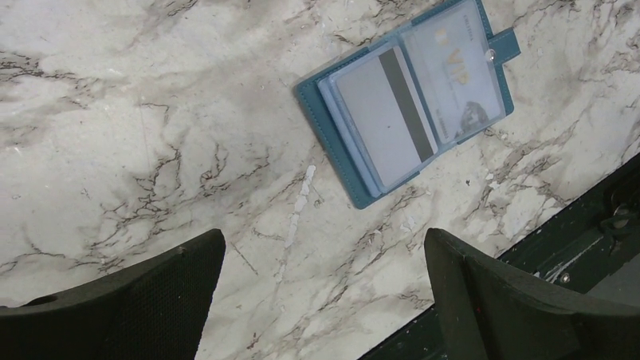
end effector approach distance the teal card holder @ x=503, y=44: 17.2 cm
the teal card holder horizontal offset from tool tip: 13.2 cm to the right
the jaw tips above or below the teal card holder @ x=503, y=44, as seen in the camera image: below
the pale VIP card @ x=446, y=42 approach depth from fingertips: 16.0 cm
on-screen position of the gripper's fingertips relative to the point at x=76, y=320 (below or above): above
